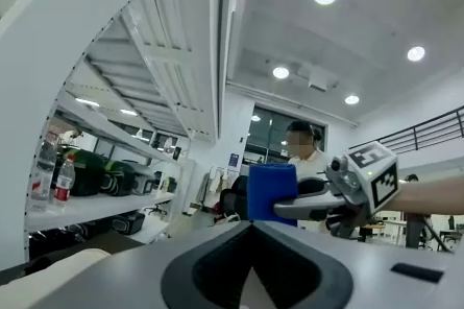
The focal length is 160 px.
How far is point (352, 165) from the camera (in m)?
0.211
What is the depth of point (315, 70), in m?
5.084
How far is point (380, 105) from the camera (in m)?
5.504
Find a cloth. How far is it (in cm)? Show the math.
Position in the image: (271, 192)
Edge pixels: (247, 193), (297, 194)
Size in the image = √((297 - 247)² + (194 - 193)²) = 50 px
Physical size ≈ 7.1 cm
Distance from the camera = focal length × physical size / size in the image = 160 × 7.1 / 50 = 22.7 cm
